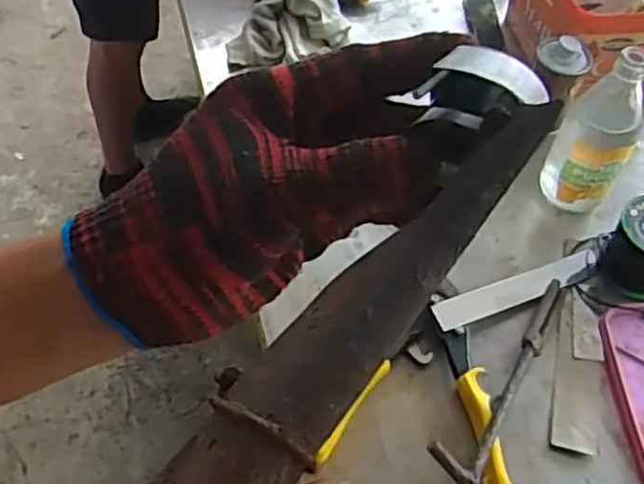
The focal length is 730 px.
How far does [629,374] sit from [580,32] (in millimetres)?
356

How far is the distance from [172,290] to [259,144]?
0.062 meters

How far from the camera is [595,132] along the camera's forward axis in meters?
0.640

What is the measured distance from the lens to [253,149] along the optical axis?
268 millimetres

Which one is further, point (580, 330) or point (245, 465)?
point (580, 330)

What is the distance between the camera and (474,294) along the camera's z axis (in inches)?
24.73

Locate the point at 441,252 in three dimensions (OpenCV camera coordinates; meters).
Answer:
(0.028, 0.003, 0.173)

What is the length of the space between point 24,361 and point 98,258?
2.35 inches

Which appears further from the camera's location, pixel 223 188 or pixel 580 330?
pixel 580 330

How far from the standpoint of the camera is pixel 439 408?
58.9cm

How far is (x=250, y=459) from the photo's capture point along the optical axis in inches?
5.89

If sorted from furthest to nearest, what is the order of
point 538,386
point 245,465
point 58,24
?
point 58,24 → point 538,386 → point 245,465

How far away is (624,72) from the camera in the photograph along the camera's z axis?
60.9 cm

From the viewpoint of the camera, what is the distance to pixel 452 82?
240 millimetres

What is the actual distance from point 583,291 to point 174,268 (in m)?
0.486

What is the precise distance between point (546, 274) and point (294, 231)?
1.493 ft

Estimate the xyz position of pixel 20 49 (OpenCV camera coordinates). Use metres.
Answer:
(-0.791, -0.505, 1.950)

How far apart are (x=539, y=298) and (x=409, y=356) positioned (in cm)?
13.2

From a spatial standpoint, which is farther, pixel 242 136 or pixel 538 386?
pixel 538 386

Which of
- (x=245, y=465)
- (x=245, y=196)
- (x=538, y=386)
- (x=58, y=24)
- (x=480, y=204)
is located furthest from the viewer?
(x=58, y=24)

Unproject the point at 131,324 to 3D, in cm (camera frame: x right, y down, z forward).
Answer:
(-7.4, 3.2, 28.6)

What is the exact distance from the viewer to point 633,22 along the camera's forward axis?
729mm

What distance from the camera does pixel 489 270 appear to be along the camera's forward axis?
2.198ft
